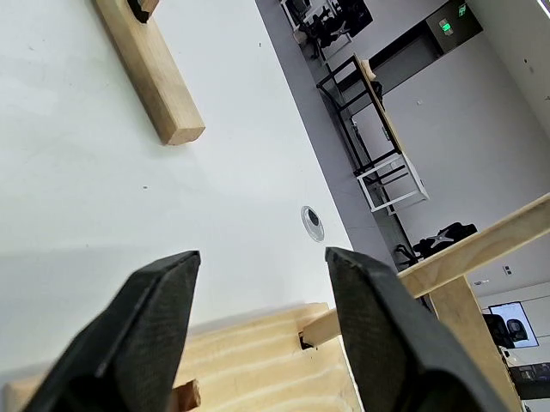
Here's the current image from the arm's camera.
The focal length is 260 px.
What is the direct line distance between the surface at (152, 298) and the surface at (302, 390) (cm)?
approx. 17.0 cm
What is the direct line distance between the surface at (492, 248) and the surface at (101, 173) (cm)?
approx. 23.9 cm
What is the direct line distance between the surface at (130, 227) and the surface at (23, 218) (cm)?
approx. 5.0 cm
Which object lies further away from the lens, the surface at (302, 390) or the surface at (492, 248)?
the surface at (302, 390)
